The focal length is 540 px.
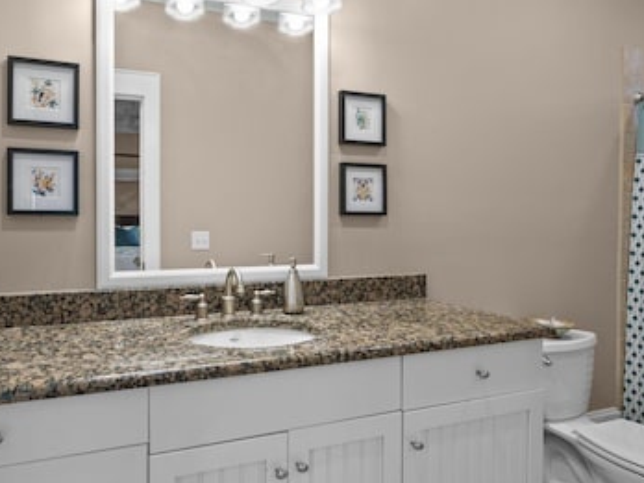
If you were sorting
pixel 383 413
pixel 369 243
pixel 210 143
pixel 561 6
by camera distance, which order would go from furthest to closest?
pixel 561 6 → pixel 369 243 → pixel 210 143 → pixel 383 413

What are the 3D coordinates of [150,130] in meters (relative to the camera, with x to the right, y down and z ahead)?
(-0.57, -0.37, 1.70)

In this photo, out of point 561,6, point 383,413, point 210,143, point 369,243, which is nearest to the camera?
point 383,413

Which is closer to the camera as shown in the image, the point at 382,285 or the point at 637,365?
the point at 382,285

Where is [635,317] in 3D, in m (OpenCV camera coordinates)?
(1.48, 0.36, 2.88)

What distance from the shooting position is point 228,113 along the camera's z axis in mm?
1843

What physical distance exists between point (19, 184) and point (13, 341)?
0.48 meters

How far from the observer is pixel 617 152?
2.86 m

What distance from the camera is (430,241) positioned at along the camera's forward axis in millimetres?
2289

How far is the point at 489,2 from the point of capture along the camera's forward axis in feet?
7.93

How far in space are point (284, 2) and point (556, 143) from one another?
1.44m

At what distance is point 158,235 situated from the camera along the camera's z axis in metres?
1.72

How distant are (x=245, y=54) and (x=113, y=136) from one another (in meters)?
0.57

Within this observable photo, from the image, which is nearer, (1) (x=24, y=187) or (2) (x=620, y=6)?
(1) (x=24, y=187)

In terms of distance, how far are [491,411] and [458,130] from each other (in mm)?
1180

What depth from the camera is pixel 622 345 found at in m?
2.93

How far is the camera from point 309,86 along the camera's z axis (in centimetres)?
200

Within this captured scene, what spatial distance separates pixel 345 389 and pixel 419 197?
1073 millimetres

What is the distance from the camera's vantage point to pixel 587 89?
8.99 feet

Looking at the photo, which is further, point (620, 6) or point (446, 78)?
point (620, 6)

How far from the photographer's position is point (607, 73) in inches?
111

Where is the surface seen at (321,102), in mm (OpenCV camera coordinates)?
(-16, -516, 2002)

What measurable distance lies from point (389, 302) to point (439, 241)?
0.36m
